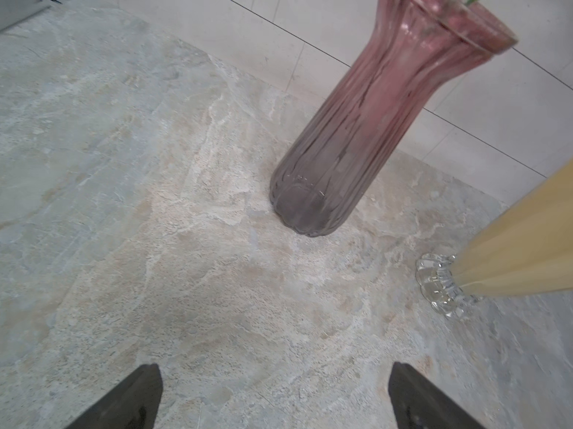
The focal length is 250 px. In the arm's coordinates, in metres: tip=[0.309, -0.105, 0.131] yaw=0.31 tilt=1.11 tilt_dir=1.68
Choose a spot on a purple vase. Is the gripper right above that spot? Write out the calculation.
Purple vase: at (353, 134)
Where the gripper would land: (218, 390)
Gap right in the picture ≈ 0.068 m
Gap up in the picture ≈ 0.166 m
Picture right, in the arm's axes = (cos(yaw), sin(yaw)) = (cos(0.31), sin(0.31)) = (0.952, 0.305)
Picture up, in the arm's axes = (-sin(yaw), cos(yaw)) = (-0.305, 0.952)
Move = gap right × picture right + gap up × picture up = 0.068 × (0.952, 0.305) + 0.166 × (-0.305, 0.952) = (0.014, 0.179) m
New position = tip + move = (0.309, -0.105) + (0.014, 0.179) = (0.323, 0.074) m
Length of the move = √(0.014² + 0.179²) = 0.180 m
Lined up (within 0.02 m)? 0.180 ≥ 0.02, so no
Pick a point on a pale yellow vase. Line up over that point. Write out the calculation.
Pale yellow vase: at (564, 229)
Where the gripper would land: (218, 390)
Gap right in the picture ≈ 0.245 m
Gap up in the picture ≈ 0.103 m
Picture right, in the arm's axes = (cos(yaw), sin(yaw)) = (cos(0.31), sin(0.31)) = (0.952, 0.305)
Picture up, in the arm's axes = (-sin(yaw), cos(yaw)) = (-0.305, 0.952)
Move = gap right × picture right + gap up × picture up = 0.245 × (0.952, 0.305) + 0.103 × (-0.305, 0.952) = (0.202, 0.173) m
New position = tip + move = (0.309, -0.105) + (0.202, 0.173) = (0.511, 0.068) m
Length of the move = √(0.202² + 0.173²) = 0.266 m
Lined up before the move (within 0.02 m)? 0.266 ≥ 0.02, so no
